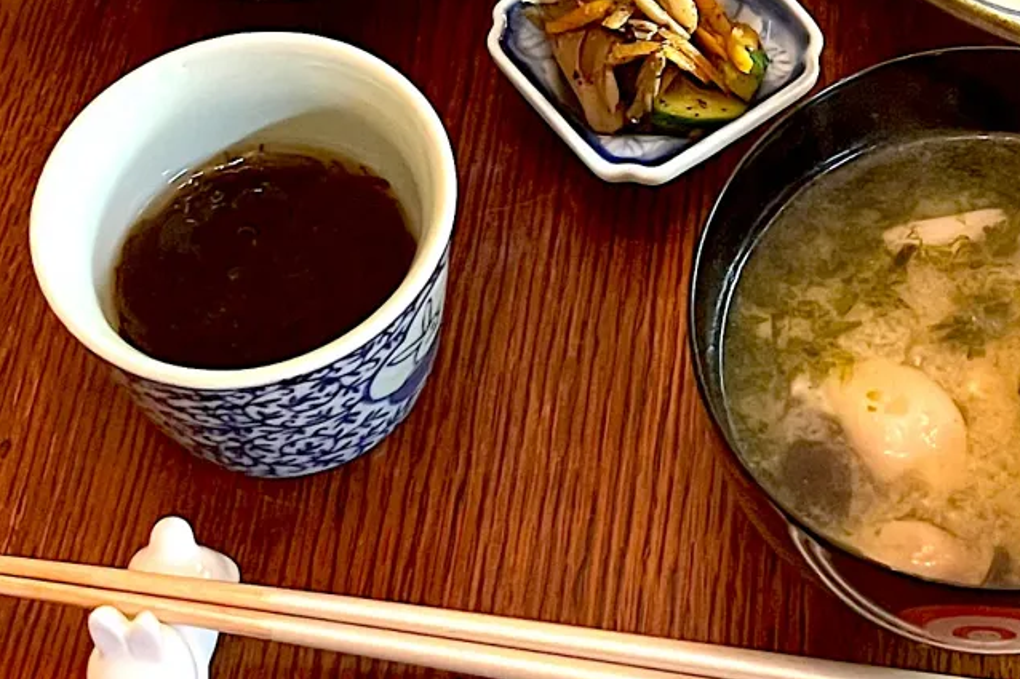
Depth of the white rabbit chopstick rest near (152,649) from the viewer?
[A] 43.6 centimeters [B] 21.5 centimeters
[A]

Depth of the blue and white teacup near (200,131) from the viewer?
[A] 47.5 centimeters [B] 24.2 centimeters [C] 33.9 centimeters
[A]

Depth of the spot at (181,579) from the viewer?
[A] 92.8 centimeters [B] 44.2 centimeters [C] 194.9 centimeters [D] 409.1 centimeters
[B]

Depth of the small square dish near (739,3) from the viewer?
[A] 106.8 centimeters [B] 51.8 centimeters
[B]

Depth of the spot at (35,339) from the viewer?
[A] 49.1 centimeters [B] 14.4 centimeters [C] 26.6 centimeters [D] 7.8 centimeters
[A]

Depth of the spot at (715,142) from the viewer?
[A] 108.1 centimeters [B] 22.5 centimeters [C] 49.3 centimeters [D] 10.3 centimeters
[C]

